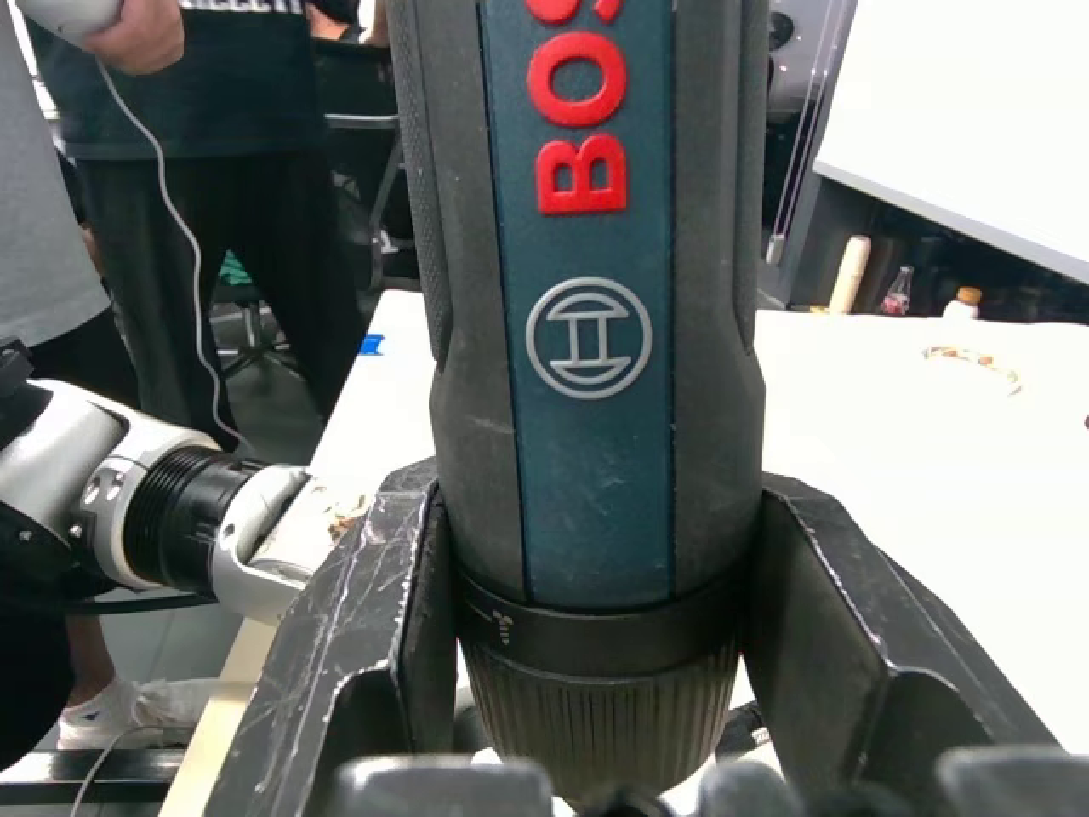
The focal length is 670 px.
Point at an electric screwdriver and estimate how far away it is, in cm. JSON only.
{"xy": [584, 135], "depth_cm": 5.9}
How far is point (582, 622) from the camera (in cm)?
7.1
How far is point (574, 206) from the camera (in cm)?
6.0
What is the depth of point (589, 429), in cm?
6.5
